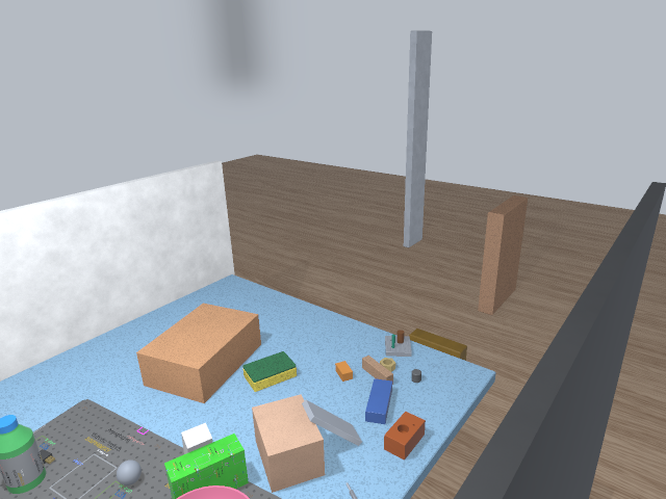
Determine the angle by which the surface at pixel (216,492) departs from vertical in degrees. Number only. 28
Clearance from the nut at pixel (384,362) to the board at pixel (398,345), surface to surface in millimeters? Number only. 30
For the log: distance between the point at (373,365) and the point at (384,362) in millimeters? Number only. 50
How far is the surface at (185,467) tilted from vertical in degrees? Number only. 90
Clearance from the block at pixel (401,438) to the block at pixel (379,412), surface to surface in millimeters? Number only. 31
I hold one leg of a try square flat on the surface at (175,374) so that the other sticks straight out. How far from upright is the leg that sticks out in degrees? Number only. 90
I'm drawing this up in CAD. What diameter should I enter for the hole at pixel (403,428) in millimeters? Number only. 21
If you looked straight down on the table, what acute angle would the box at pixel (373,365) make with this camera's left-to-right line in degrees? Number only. 56
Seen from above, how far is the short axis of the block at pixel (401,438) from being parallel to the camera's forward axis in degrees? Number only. 53
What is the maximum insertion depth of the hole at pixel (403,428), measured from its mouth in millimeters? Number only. 15
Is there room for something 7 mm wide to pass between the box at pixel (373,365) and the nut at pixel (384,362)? yes
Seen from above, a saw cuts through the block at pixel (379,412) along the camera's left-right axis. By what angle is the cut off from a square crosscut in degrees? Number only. 15
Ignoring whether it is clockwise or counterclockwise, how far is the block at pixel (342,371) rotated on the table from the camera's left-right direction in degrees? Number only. 69
